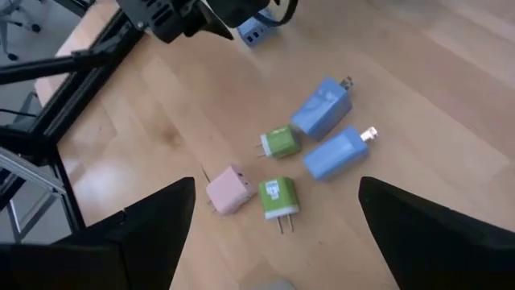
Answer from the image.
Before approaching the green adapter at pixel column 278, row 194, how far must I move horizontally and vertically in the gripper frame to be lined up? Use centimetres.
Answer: 1.1 centimetres to the right; 8.7 centimetres down
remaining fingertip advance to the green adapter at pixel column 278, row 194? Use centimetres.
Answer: 13.6 centimetres
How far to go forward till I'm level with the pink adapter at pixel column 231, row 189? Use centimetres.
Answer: 16.4 centimetres
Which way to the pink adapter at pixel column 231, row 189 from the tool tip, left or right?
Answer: left
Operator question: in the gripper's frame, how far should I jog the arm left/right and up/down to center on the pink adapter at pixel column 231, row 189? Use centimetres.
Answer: 3.9 centimetres to the left; 9.8 centimetres down
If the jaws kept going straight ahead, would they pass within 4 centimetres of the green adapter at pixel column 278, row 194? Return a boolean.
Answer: false
